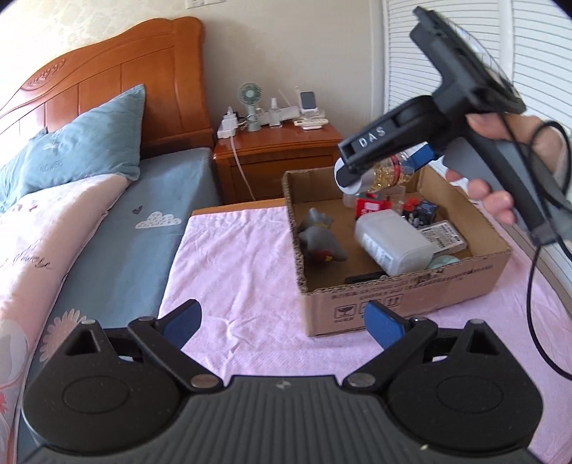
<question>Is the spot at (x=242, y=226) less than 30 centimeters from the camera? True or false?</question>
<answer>False</answer>
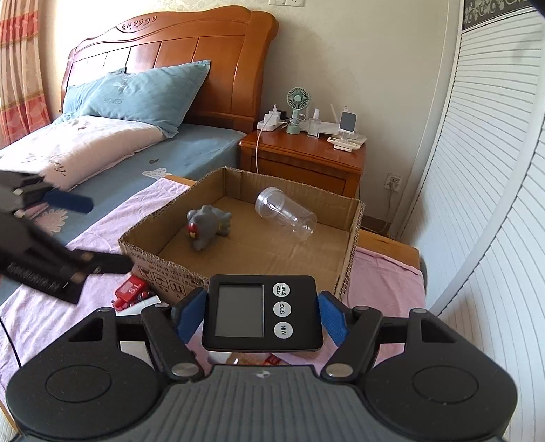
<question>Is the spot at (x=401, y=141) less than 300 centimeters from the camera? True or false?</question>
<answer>True</answer>
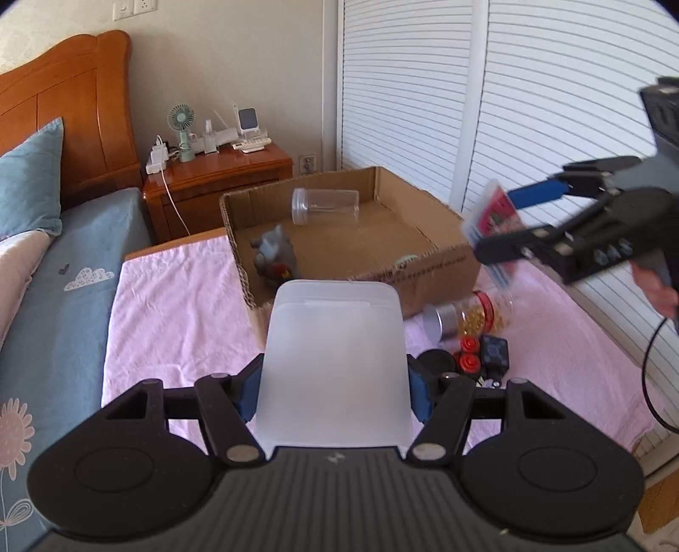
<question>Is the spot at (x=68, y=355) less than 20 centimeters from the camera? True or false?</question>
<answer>False</answer>
